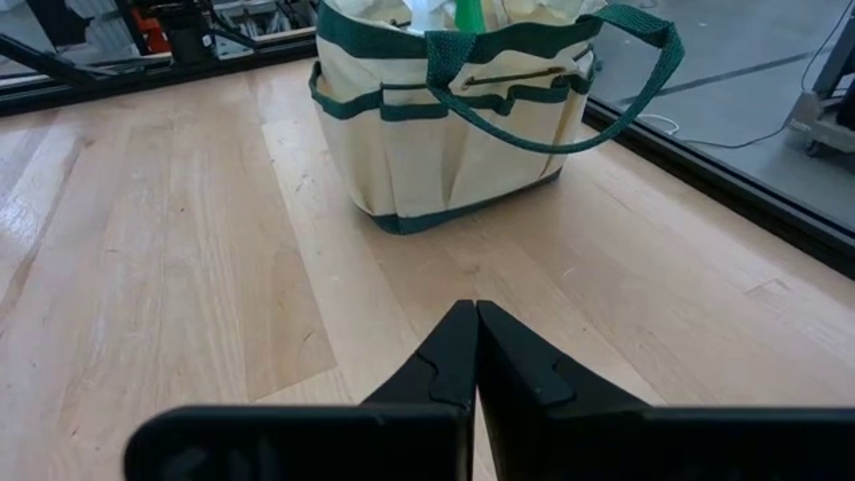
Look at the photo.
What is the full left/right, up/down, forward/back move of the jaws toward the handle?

It needs 0.0 in left, 2.9 in up and 5.3 in forward.

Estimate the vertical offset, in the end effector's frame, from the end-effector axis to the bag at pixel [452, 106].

In gripper coordinates, the vertical correction needed to align with the bag at pixel [452, 106] is 1.7 in up.

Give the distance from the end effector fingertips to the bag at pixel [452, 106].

About 5.5 in from the bag.

